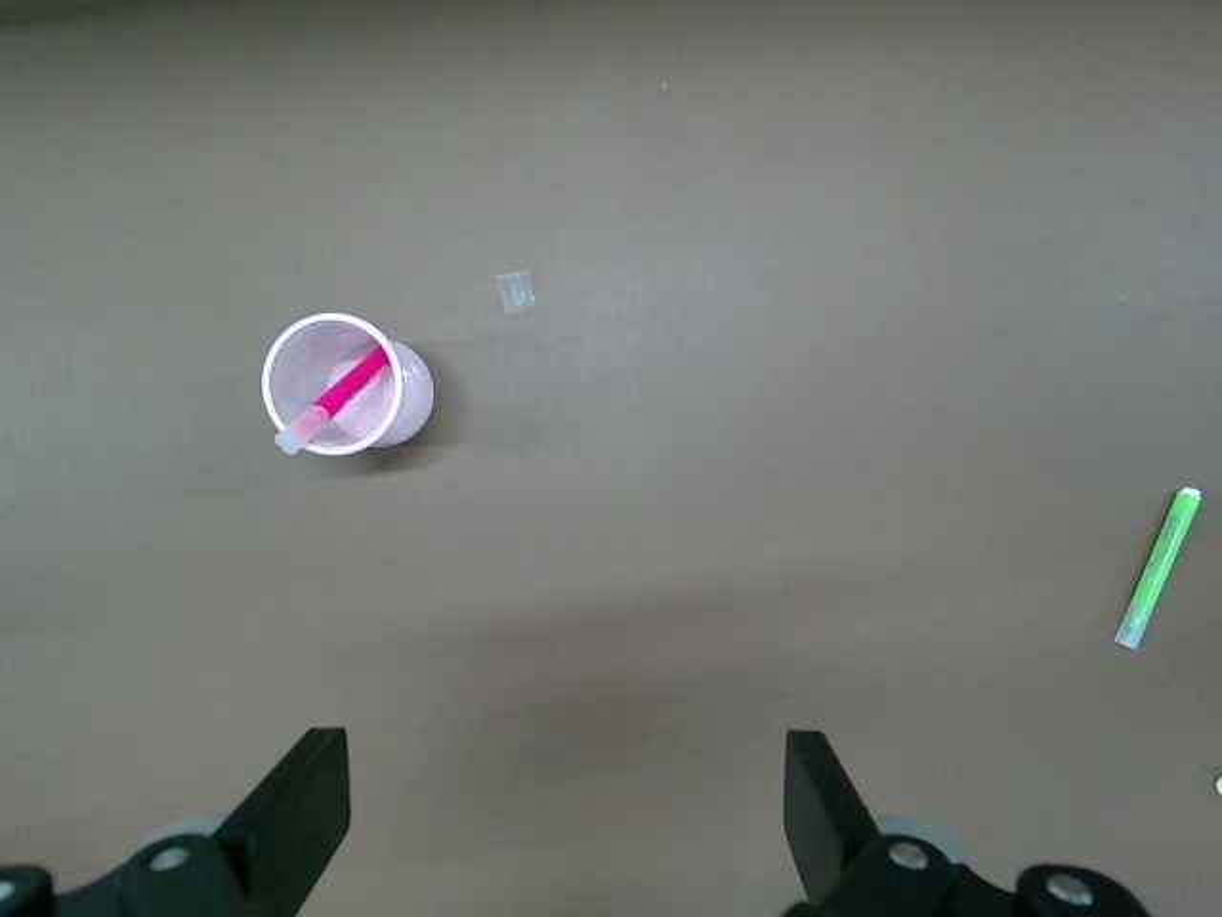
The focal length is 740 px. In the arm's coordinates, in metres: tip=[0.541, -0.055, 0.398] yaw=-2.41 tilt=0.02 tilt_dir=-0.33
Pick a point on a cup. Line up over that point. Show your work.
Cup: pixel (316, 352)
Going straight down, the gripper lands at: (610, 512)
Error right in the picture ≈ -0.196 m
Error up in the picture ≈ 0.120 m
Picture right, in the arm's axes = (cos(yaw), sin(yaw)) = (cos(-2.41), sin(-2.41)) = (-0.744, -0.668)
Picture up, in the arm's axes = (-sin(yaw), cos(yaw)) = (0.668, -0.744)
Move = error right × picture right + error up × picture up = -0.196 × (-0.744, -0.668) + 0.120 × (0.668, -0.744) = (0.226, 0.042) m
New position = tip + move = (0.541, -0.055) + (0.226, 0.042) = (0.767, -0.013) m
Distance to move = √(0.226² + 0.042²) = 0.230 m
Already lined up (within 0.02 m)? 0.230 ≥ 0.02, so no
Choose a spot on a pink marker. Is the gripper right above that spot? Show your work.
Pink marker: pixel (340, 392)
Going straight down, the gripper lands at: (610, 512)
Error right in the picture ≈ -0.176 m
Error up in the picture ≈ 0.092 m
Picture right, in the arm's axes = (cos(yaw), sin(yaw)) = (cos(-2.41), sin(-2.41)) = (-0.744, -0.668)
Picture up, in the arm's axes = (-sin(yaw), cos(yaw)) = (0.668, -0.744)
Move = error right × picture right + error up × picture up = -0.176 × (-0.744, -0.668) + 0.092 × (0.668, -0.744) = (0.192, 0.049) m
New position = tip + move = (0.541, -0.055) + (0.192, 0.049) = (0.733, -0.006) m
Distance to move = √(0.192² + 0.049²) = 0.198 m
Lined up (within 0.02 m)? 0.198 ≥ 0.02, so no
